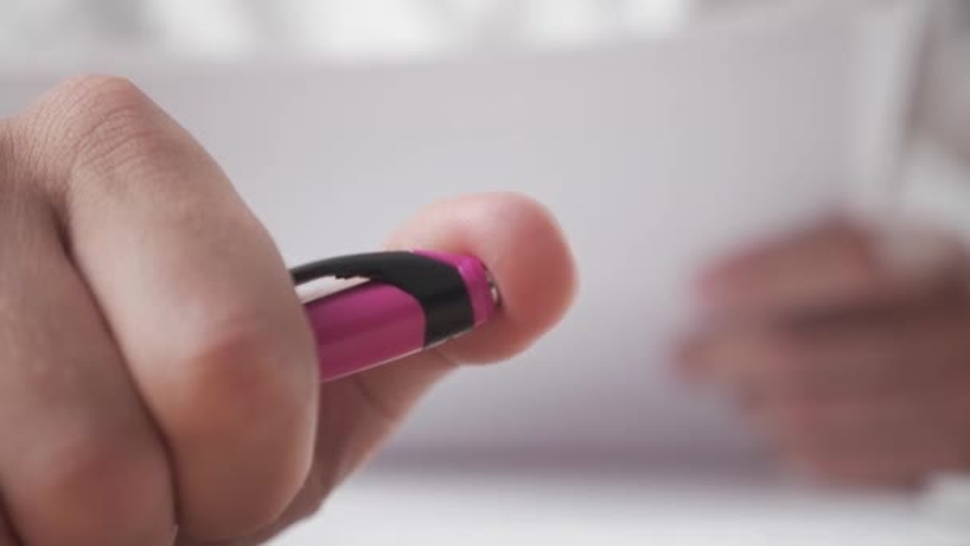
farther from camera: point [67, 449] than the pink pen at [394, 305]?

nope

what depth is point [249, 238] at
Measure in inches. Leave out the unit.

7.5

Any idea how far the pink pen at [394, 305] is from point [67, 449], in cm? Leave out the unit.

4.8

